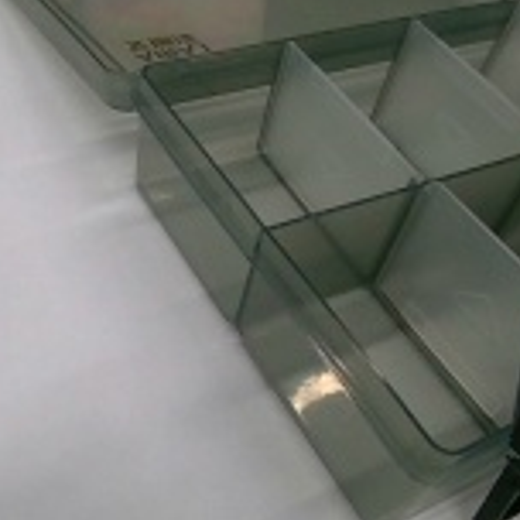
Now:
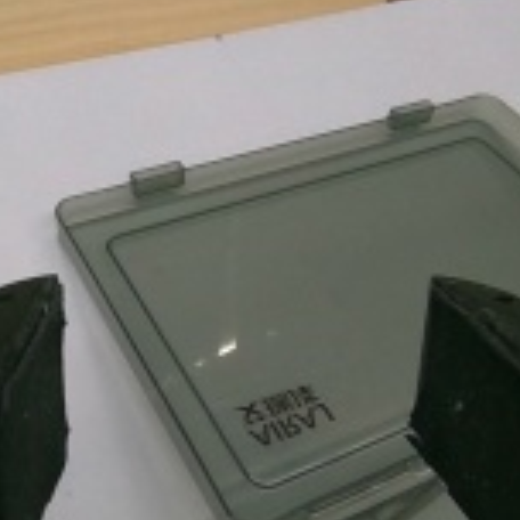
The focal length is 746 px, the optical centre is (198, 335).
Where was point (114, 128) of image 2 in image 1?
out of view
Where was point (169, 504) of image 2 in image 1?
[67, 125]
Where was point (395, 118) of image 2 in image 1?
out of view
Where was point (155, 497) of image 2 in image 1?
[55, 120]
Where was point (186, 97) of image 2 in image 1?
out of view
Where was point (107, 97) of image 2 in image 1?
out of view
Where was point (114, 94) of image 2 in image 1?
out of view
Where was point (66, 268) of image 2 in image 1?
out of view
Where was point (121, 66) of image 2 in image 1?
out of view
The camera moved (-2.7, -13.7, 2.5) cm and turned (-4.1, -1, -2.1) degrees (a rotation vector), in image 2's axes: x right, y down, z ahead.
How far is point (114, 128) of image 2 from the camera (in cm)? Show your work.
Same point in image 1: out of view, so can't triangulate
Depth by eye ~ 29.2 cm
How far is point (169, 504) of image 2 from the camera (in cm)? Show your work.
Same point in image 1: (67, 125)
Lens distortion: small
Without the rotation = (67, 125) rotated by (4.1, 1, 2.1) degrees = (86, 62)
Parallax in y = 62 - 504 = -442 px
Pixels from centre = 62 - 335 = -273 px
Depth = (focal length * move down - pixels from centre * move ahead) / parallax = (746 * (-13.7) - (-273) * 2.5) / (-442) = (-10220.2 - (-682.5)) / (-442) = -9537.7 / (-442) = 21.6 cm
